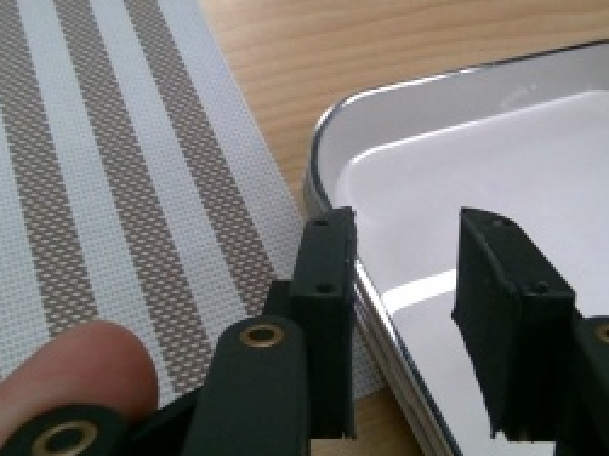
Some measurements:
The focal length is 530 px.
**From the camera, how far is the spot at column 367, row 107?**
around 0.159 meters

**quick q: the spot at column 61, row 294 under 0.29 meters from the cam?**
yes

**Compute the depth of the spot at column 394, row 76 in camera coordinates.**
around 0.197 meters

